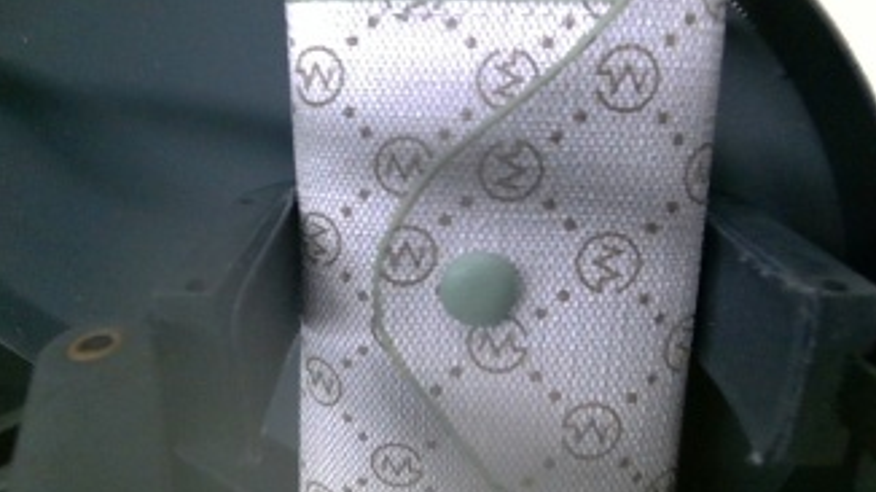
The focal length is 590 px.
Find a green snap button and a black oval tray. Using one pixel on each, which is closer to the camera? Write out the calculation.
Green snap button: at (479, 291), depth ≈ 7.7 cm
Black oval tray: at (63, 106), depth ≈ 17.3 cm
Comparison: 7.7 < 17.3
Answer: green snap button
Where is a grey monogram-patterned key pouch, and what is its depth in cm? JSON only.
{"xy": [495, 133], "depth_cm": 7.3}
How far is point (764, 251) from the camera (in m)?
0.073
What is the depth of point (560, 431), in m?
0.081
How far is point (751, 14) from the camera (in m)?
0.093
